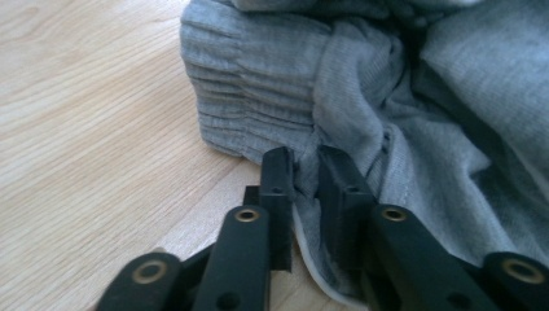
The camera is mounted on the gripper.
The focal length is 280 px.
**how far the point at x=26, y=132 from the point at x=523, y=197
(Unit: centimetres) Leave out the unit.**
19.0

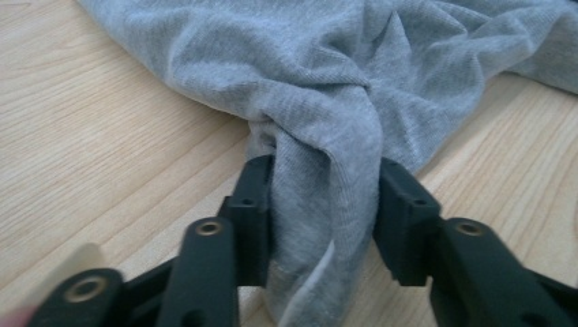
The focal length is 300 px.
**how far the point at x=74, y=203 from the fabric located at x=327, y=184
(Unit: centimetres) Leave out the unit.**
10.2

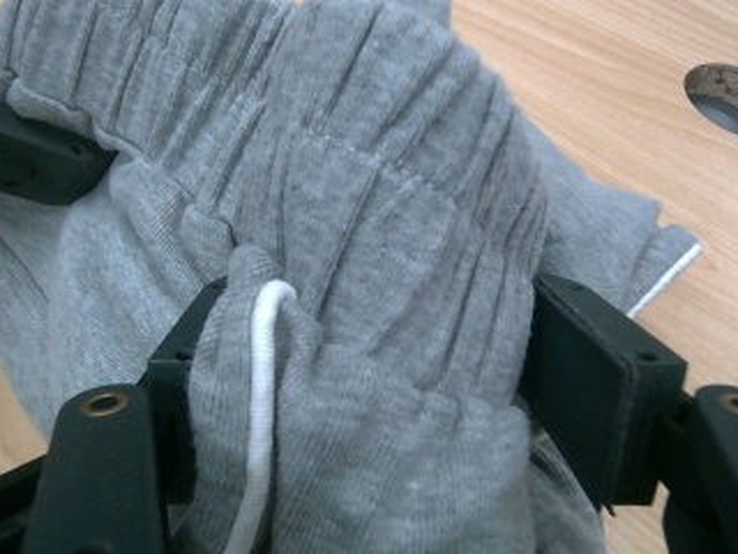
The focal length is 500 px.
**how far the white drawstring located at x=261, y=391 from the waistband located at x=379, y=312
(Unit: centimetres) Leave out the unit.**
2.2

